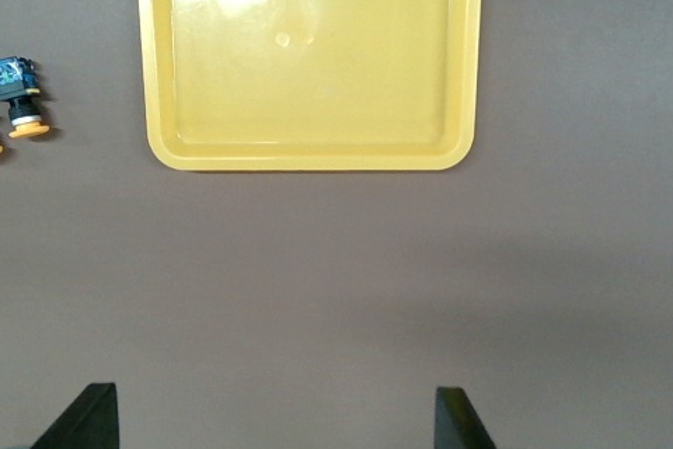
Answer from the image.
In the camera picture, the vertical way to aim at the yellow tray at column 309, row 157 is up.
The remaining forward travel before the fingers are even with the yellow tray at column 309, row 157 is forty-two centimetres.
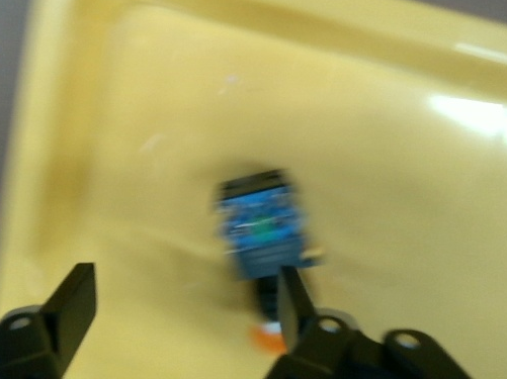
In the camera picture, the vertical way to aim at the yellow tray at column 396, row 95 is up.
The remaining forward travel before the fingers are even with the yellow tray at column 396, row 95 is three centimetres.
